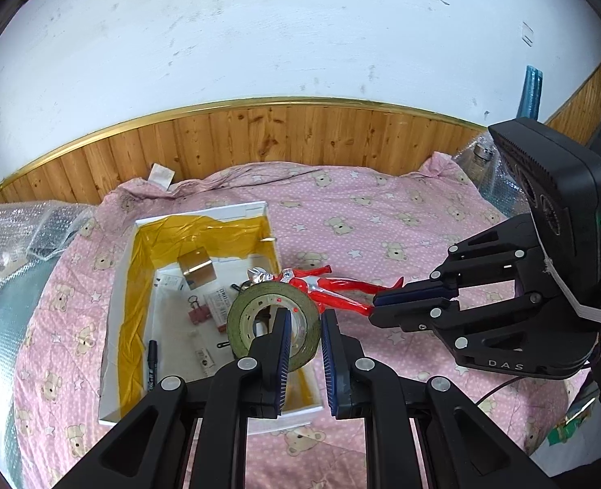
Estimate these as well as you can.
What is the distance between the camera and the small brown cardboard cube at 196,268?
37.8 cm

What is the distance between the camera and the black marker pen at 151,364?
28.1 cm

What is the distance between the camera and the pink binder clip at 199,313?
35.6 cm

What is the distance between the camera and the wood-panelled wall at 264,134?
56.9 cm

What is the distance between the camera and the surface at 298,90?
51.2 cm

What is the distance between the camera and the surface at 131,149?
48.8 cm

